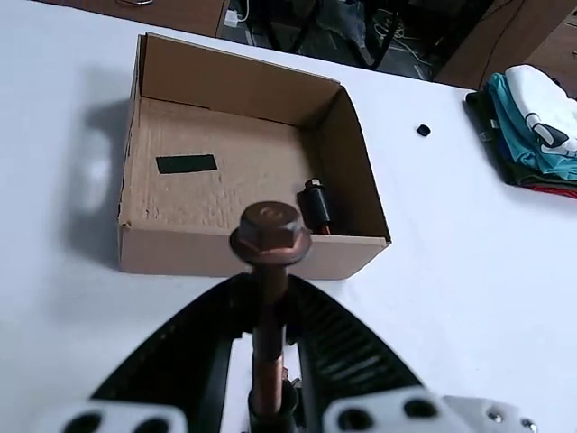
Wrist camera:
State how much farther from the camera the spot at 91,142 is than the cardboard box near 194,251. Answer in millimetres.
Roughly 76 mm.

